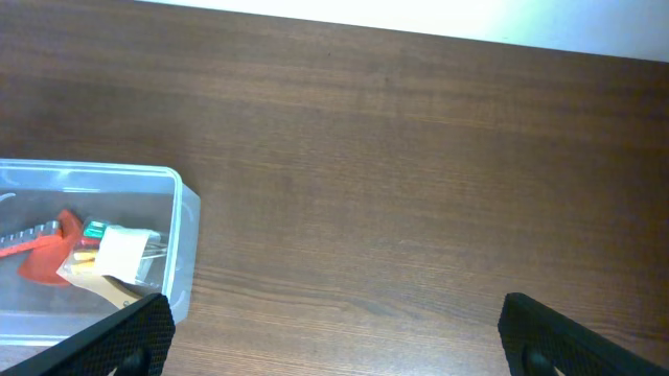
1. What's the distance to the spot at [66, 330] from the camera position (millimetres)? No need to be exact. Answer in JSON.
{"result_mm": 423}
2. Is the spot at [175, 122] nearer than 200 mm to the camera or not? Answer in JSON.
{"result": false}
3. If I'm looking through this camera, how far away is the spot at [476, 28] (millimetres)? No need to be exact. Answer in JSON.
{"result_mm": 516}
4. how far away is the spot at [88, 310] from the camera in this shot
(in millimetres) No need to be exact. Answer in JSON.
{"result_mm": 428}
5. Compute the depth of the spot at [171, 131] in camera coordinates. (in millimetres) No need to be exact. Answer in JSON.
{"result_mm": 487}
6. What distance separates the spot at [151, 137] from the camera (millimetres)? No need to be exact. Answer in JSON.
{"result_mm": 484}
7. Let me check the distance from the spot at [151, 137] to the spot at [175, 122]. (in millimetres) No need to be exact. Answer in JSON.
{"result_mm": 39}
